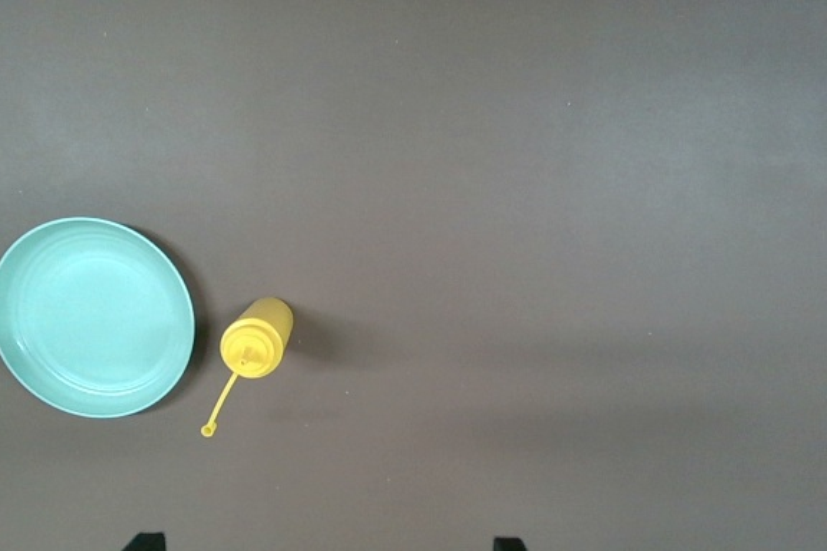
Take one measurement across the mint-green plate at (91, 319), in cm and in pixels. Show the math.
Physical span ≈ 19.7 cm
Edge pixels: (91, 218), (91, 416)
Span in the image = 416 − 218 = 198 px
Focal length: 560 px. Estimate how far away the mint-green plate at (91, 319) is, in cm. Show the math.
Depth = focal length × physical span / span in the image = 560 × 19.7 / 198 = 55.7 cm
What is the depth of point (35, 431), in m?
0.59
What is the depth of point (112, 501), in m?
0.61
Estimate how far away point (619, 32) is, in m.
0.51
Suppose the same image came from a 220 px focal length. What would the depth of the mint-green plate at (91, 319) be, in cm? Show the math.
Depth = focal length × physical span / span in the image = 220 × 19.7 / 198 = 21.9 cm
